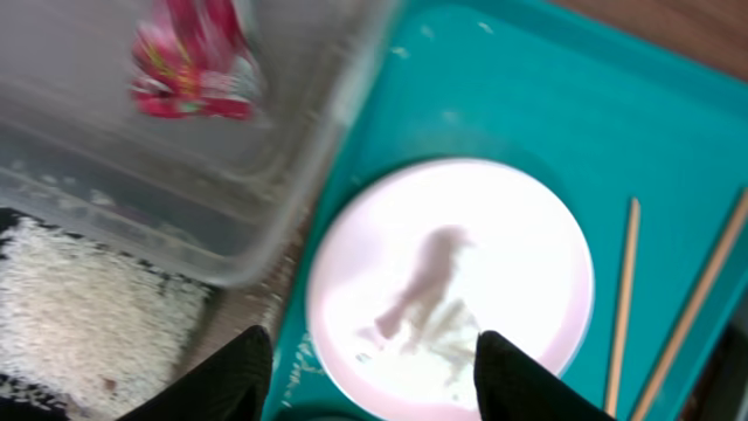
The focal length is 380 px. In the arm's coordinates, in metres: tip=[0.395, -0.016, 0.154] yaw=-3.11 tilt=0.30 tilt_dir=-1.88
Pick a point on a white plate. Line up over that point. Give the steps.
White plate: at (473, 194)
Going straight down, the gripper lands at: (351, 227)
Gap right in the picture ≈ 0.080 m
Gap up in the picture ≈ 0.017 m
Picture right, in the arm's axes = (cos(yaw), sin(yaw)) = (cos(-3.11), sin(-3.11)) = (-1.000, -0.032)
Picture up, in the arm's axes = (-sin(yaw), cos(yaw)) = (0.032, -1.000)
Move = gap right * picture right + gap up * picture up = 0.080 * (-1.000, -0.032) + 0.017 * (0.032, -1.000) = (-0.079, -0.020) m
Target = tip + move = (0.395, -0.016) + (-0.079, -0.020) = (0.316, -0.036) m
Distance to move = sqrt((-0.079)^2 + (-0.020)^2) = 0.081 m
Lined up already (within 0.02 m)? 0.081 >= 0.02, so no
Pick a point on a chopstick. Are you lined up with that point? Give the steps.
Chopstick: at (686, 317)
Going straight down, the gripper lands at: (351, 227)
Gap right in the picture ≈ 0.252 m
Gap up in the picture ≈ -0.076 m
Picture right, in the arm's axes = (cos(yaw), sin(yaw)) = (cos(-3.11), sin(-3.11)) = (-1.000, -0.032)
Picture up, in the arm's axes = (-sin(yaw), cos(yaw)) = (0.032, -1.000)
Move = gap right * picture right + gap up * picture up = 0.252 * (-1.000, -0.032) + (-0.076) * (0.032, -1.000) = (-0.254, 0.068) m
Target = tip + move = (0.395, -0.016) + (-0.254, 0.068) = (0.141, 0.052) m
Distance to move = sqrt((-0.254)^2 + 0.068^2) = 0.263 m
Lined up (within 0.02 m)? 0.263 >= 0.02, so no
